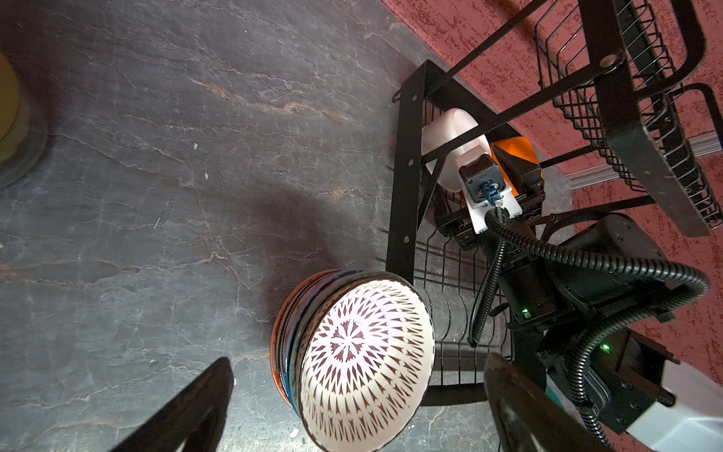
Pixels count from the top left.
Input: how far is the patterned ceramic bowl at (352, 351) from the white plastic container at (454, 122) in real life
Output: 30.2 centimetres
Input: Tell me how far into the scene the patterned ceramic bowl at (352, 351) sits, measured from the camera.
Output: 22.0 centimetres
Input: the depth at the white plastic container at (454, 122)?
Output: 35.2 centimetres
